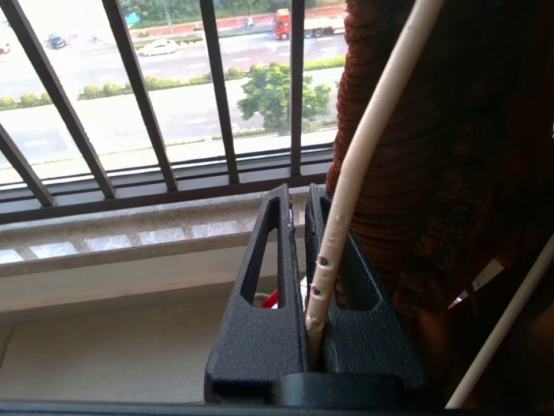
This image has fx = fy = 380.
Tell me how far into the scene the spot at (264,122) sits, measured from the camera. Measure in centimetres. 79.9 cm.
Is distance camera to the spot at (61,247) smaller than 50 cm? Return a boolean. False
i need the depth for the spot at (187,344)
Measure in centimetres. 96.1 cm.
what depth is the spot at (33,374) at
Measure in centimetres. 87.6 cm.
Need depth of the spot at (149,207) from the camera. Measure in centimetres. 86.6 cm.
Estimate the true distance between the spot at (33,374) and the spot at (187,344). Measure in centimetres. 37.2 cm.
